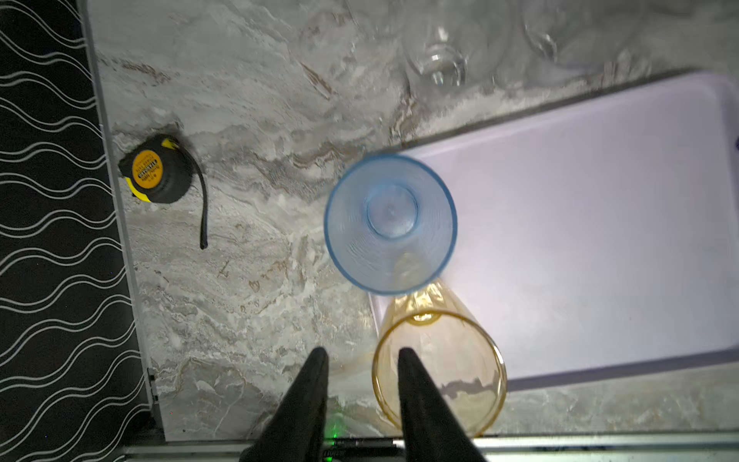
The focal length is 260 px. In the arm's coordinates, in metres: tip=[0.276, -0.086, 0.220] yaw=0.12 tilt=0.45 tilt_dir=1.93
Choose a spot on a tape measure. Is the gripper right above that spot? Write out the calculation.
Tape measure: pixel (157, 167)
Where the gripper would land: (384, 257)
Offset right in the image ≈ -0.256 m
Offset up in the image ≈ 0.099 m
Image right, in the arm's axes = (cos(yaw), sin(yaw)) = (cos(0.12), sin(0.12)) = (0.993, 0.120)
Image up, in the arm's axes = (-sin(yaw), cos(yaw)) = (-0.120, 0.993)
Move = offset right * image right + offset up * image up = -0.256 * (0.993, 0.120) + 0.099 * (-0.120, 0.993) = (-0.266, 0.068) m
Goal = tip + move = (0.276, -0.086) + (-0.266, 0.068) = (0.010, -0.018) m
Distance to move = sqrt((-0.266)^2 + 0.068^2) = 0.275 m
Lined up (within 0.02 m)? 0.275 >= 0.02, so no
